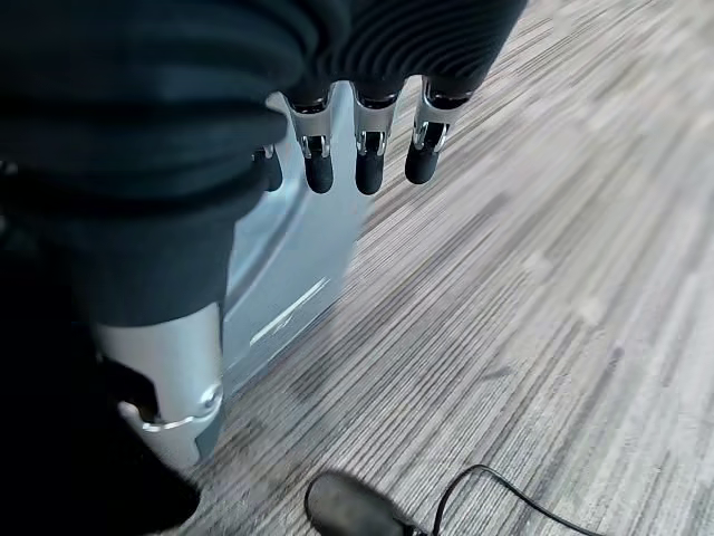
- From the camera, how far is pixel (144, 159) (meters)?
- 0.051 m
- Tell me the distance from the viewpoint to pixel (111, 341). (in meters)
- 0.076 m
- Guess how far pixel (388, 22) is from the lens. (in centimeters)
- 6.6 cm
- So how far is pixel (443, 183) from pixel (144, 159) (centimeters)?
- 70.4 cm
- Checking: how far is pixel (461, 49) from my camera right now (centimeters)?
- 7.9 cm
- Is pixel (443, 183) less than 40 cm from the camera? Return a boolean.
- false
